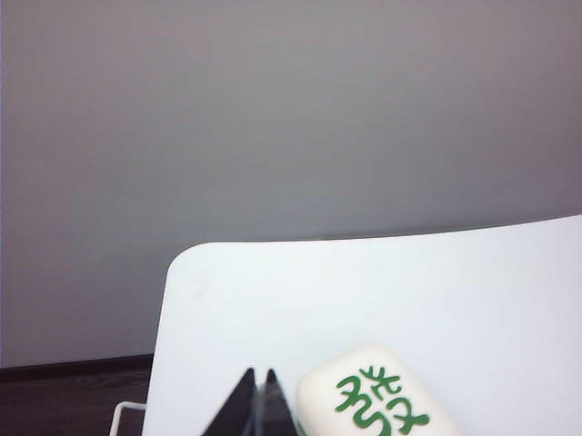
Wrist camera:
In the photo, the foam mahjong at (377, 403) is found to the right of the gripper.
